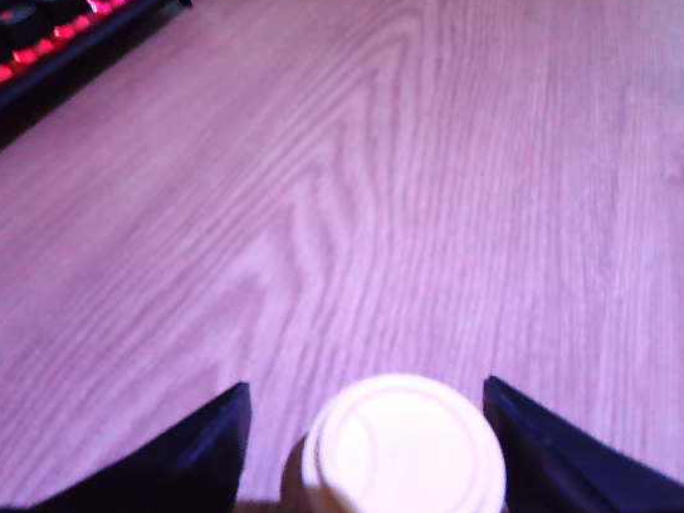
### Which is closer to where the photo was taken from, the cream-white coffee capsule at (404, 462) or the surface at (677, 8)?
the cream-white coffee capsule at (404, 462)

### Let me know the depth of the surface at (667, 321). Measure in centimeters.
17.0 cm

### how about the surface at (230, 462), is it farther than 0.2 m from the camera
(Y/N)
N

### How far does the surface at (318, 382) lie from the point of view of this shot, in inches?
6.2 in

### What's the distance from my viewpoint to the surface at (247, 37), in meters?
0.294 m

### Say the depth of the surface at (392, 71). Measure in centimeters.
27.0 cm

